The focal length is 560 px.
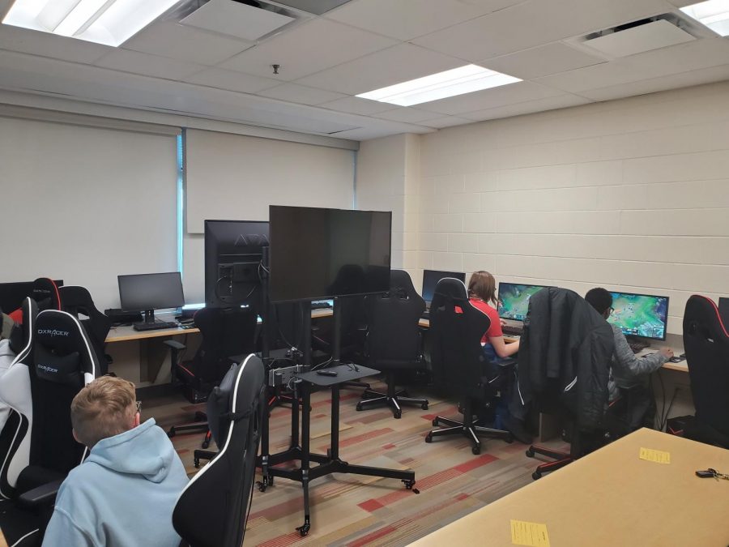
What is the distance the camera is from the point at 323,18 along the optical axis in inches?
108

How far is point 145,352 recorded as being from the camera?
16.8 feet

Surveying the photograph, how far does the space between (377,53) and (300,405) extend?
2513 mm

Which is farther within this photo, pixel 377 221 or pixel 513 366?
pixel 513 366

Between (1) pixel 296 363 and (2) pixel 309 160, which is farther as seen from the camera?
(2) pixel 309 160

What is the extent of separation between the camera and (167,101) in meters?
4.56

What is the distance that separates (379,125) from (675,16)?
10.0 feet

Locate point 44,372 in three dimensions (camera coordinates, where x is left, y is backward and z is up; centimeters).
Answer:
(124, -219, -38)

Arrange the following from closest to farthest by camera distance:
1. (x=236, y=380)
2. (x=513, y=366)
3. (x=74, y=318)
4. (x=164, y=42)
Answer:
1. (x=236, y=380)
2. (x=74, y=318)
3. (x=164, y=42)
4. (x=513, y=366)

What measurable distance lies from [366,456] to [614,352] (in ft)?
5.73

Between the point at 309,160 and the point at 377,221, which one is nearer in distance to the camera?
the point at 377,221

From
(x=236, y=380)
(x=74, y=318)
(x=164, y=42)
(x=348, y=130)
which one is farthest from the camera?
(x=348, y=130)

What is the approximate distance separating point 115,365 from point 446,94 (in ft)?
11.9

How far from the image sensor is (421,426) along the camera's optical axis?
4.49m

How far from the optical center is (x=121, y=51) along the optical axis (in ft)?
10.8

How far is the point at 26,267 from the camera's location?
4469 mm

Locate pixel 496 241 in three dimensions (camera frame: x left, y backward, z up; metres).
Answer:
(-1.23, -5.22, 0.29)

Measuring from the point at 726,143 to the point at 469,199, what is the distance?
2206 mm

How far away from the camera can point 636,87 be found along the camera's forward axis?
3967 millimetres

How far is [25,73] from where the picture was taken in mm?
3754

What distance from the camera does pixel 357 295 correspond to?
3252 millimetres

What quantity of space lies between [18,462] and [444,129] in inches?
182

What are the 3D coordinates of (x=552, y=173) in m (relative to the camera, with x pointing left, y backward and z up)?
(-1.60, -4.77, 0.85)
